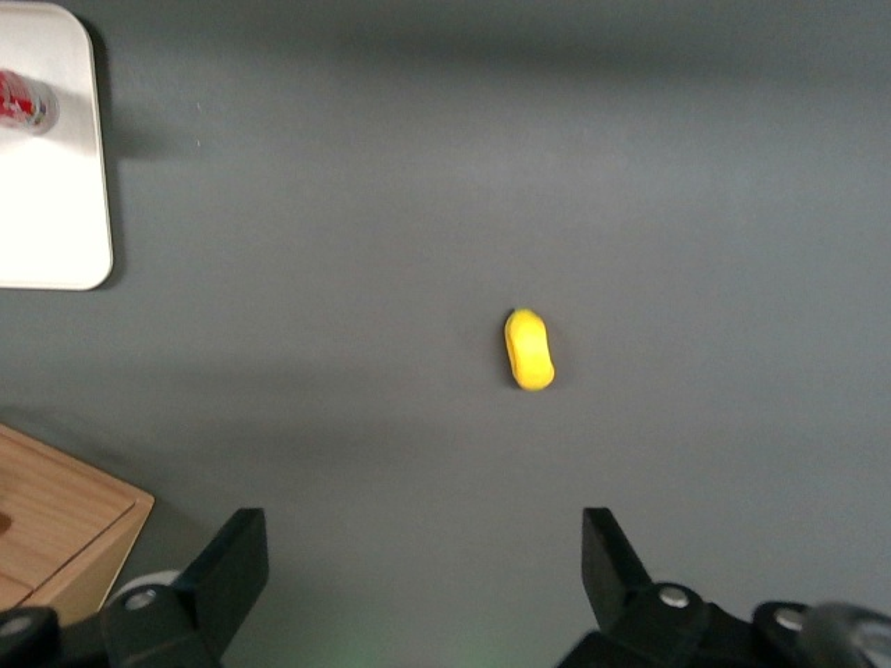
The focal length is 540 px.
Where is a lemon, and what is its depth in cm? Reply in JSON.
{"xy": [528, 350], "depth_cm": 54.0}
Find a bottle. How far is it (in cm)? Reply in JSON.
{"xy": [21, 100], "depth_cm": 48.1}
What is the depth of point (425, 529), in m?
0.636
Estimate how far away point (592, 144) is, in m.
0.550
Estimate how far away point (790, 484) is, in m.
0.644
